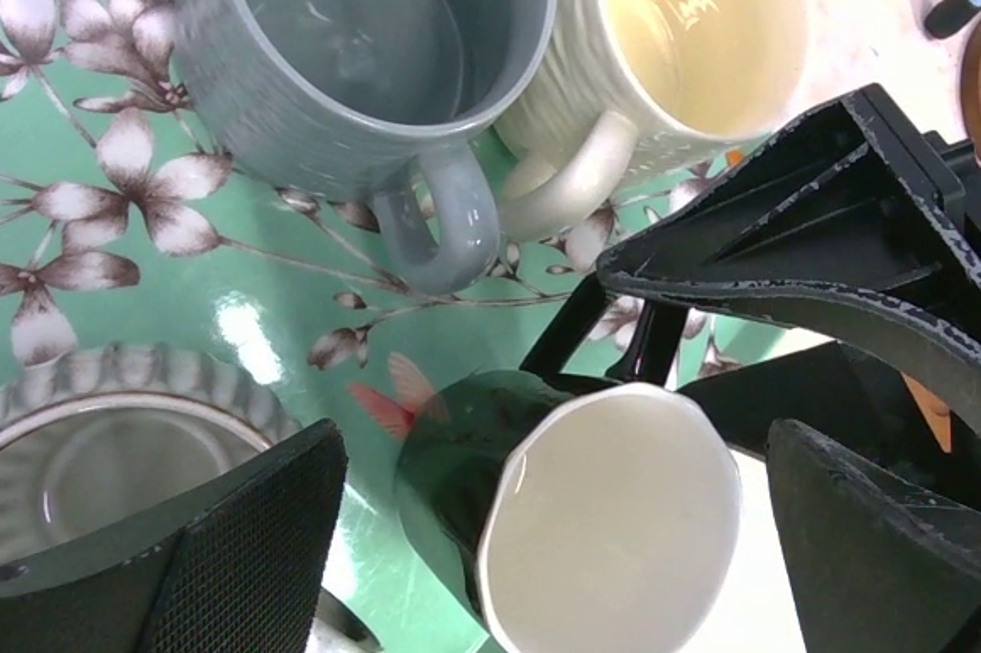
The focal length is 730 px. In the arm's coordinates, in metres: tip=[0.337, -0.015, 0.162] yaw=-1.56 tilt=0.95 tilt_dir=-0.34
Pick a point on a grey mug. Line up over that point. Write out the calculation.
Grey mug: pixel (361, 44)
Going straight down, the gripper lands at: (389, 395)
Offset right in the picture ≈ -0.014 m
Offset up in the picture ≈ 0.127 m
Picture right, in the arm's axes = (cos(yaw), sin(yaw)) = (cos(-1.56), sin(-1.56)) = (0.011, -1.000)
Picture up, in the arm's axes = (-sin(yaw), cos(yaw)) = (1.000, 0.011)
Move = offset right · picture right + offset up · picture up = -0.014 · (0.011, -1.000) + 0.127 · (1.000, 0.011) = (0.127, 0.015) m
Goal = tip + move = (0.337, -0.015) + (0.127, 0.015) = (0.464, 0.000) m
Length of the move = √(0.127² + 0.015²) = 0.128 m
Lined up before moving (within 0.02 m)? 0.128 ≥ 0.02, so no
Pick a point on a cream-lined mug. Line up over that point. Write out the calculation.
Cream-lined mug: pixel (670, 75)
Going straight down, the gripper lands at: (389, 395)
Offset right in the picture ≈ 0.121 m
Offset up in the picture ≈ 0.139 m
Picture right, in the arm's axes = (cos(yaw), sin(yaw)) = (cos(-1.56), sin(-1.56)) = (0.011, -1.000)
Picture up, in the arm's axes = (-sin(yaw), cos(yaw)) = (1.000, 0.011)
Move = offset right · picture right + offset up · picture up = 0.121 · (0.011, -1.000) + 0.139 · (1.000, 0.011) = (0.140, -0.119) m
Goal = tip + move = (0.337, -0.015) + (0.140, -0.119) = (0.477, -0.134) m
Length of the move = √(0.140² + (-0.119)²) = 0.184 m
Lined up before moving (within 0.02 m)? 0.184 ≥ 0.02, so no
